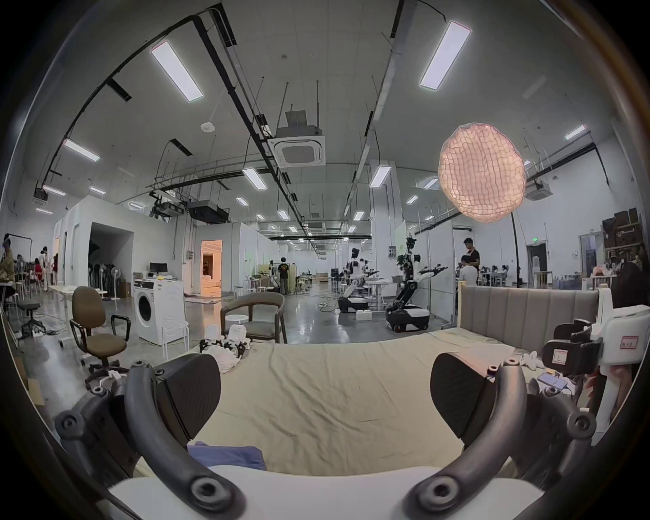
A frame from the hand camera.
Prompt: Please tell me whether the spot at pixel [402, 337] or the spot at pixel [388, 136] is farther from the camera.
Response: spot at pixel [388, 136]

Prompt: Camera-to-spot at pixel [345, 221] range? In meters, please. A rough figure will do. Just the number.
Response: 8.6

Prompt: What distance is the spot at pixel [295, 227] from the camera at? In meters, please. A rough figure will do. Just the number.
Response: 8.5

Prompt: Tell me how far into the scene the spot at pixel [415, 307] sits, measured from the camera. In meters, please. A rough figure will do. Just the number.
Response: 3.0

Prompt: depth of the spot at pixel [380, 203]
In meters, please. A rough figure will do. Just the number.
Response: 6.6

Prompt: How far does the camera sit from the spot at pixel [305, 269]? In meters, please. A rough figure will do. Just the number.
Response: 8.0

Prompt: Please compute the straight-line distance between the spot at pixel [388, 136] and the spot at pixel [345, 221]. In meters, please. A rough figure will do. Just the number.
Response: 4.3

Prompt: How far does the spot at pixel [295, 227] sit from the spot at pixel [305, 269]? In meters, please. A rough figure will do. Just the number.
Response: 2.0

